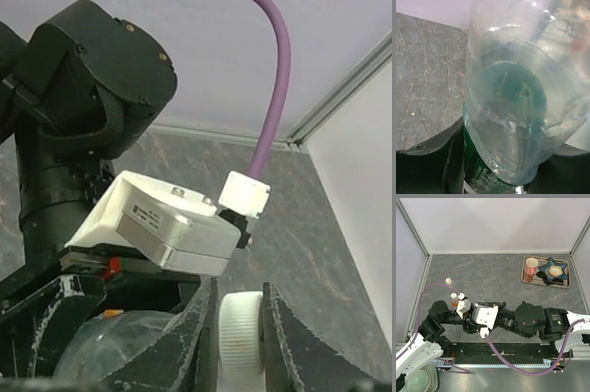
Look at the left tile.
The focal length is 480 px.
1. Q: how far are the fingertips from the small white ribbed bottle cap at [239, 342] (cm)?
1.7 centimetres
